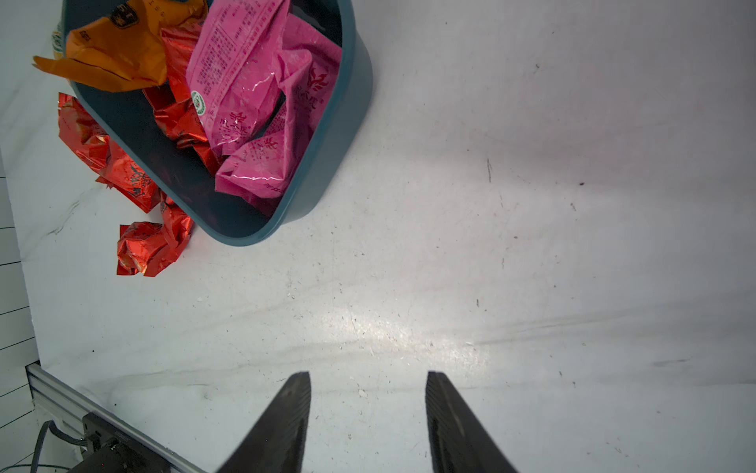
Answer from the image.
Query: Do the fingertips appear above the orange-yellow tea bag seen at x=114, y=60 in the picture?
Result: no
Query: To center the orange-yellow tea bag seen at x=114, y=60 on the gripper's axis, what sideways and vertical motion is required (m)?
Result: left: 0.175 meters / up: 0.108 meters
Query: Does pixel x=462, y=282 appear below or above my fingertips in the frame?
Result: above
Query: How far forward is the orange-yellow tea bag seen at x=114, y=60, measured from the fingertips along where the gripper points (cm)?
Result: 14.5 centimeters
